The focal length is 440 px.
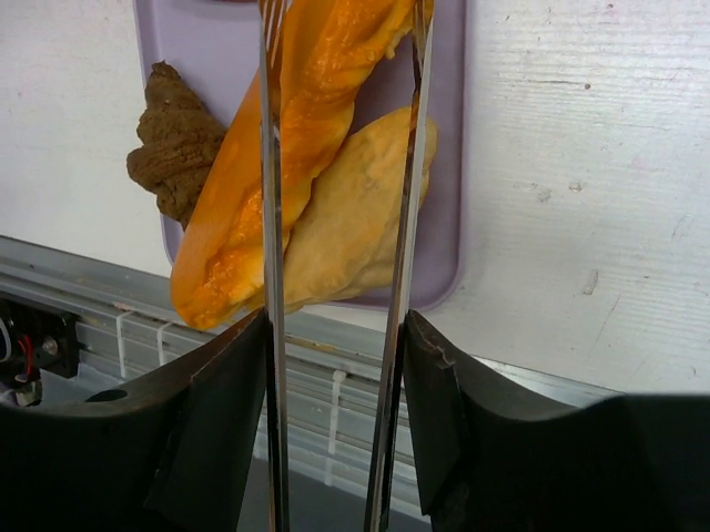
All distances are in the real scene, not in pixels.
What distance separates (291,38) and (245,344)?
0.15 metres

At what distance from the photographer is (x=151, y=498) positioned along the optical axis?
0.213 ft

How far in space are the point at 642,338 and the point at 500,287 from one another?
7.6cm

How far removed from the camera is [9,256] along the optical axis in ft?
1.45

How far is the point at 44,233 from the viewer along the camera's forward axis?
40.1 centimetres

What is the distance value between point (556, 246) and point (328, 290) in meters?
0.12

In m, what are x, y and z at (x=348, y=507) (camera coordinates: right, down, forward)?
(-0.005, 0.183, 0.336)

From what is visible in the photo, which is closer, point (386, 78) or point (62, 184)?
point (386, 78)

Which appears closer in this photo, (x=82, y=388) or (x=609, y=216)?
(x=609, y=216)

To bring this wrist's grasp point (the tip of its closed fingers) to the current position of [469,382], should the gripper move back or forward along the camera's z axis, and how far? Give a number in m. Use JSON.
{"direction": "back", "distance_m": 0.064}

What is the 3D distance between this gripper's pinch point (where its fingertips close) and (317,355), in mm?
174

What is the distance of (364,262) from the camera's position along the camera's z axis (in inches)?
8.43

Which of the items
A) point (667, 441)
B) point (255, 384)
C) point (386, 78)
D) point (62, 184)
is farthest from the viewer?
point (62, 184)

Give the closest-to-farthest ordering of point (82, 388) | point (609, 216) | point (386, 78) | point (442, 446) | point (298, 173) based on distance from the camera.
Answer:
point (442, 446)
point (298, 173)
point (609, 216)
point (386, 78)
point (82, 388)

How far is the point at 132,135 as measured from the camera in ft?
1.09

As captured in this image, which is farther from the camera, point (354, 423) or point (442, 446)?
point (354, 423)

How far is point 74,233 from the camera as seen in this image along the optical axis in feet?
1.26

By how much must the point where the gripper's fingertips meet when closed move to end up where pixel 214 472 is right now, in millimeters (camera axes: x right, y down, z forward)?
(-22, 24, -62)

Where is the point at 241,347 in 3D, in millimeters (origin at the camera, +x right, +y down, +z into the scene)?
(-29, 19, 109)

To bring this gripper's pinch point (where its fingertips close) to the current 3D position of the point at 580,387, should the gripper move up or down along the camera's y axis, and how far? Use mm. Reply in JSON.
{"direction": "down", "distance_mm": 49}

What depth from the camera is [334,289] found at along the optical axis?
0.747ft

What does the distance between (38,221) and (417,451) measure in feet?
1.43

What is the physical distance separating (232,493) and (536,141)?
0.21m

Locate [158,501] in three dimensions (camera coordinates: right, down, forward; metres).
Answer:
(-0.031, 0.035, 0.066)

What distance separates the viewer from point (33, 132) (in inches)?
14.76

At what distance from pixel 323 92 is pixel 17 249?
41.7 cm

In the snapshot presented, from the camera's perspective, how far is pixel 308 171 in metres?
0.20
